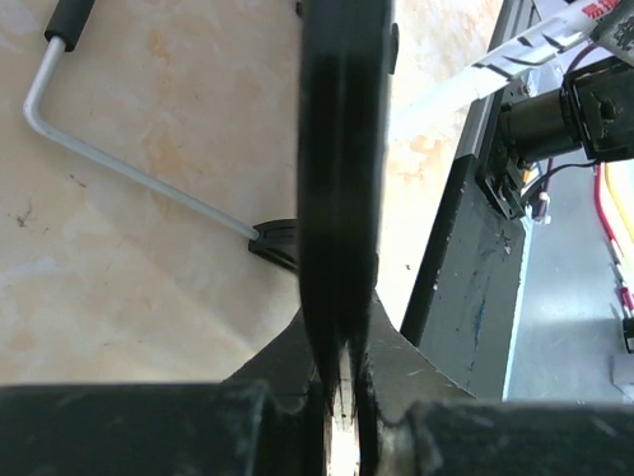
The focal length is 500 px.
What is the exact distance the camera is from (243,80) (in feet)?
0.81

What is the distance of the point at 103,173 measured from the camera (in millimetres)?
187

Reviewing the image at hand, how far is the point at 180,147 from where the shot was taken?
21.3 cm

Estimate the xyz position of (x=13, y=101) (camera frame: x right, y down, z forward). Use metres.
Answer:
(-0.101, -0.046, 0.168)

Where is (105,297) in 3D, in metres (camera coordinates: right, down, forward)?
(-0.075, 0.021, 0.179)

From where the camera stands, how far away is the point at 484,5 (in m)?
0.54

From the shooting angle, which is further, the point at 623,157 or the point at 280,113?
the point at 623,157

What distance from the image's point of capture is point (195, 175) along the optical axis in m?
0.22

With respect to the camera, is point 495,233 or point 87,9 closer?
point 87,9

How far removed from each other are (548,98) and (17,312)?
460 mm

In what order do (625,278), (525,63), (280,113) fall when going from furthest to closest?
1. (625,278)
2. (280,113)
3. (525,63)

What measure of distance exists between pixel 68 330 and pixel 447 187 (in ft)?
1.04

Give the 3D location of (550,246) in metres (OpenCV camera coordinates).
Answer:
(0.264, 0.009, 0.547)

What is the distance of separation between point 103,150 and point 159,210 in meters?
0.03

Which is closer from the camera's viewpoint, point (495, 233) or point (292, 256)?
point (292, 256)

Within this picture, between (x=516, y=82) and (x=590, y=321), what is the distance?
31.4 cm

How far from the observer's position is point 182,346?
19.8 cm

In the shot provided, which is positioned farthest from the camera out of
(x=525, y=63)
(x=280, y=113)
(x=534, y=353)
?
(x=534, y=353)

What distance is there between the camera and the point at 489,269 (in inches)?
16.32

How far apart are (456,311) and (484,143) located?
0.18 metres

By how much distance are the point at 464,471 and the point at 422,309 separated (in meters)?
0.31

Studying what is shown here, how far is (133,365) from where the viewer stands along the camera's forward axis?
0.18 meters

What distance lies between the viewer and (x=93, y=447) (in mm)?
35
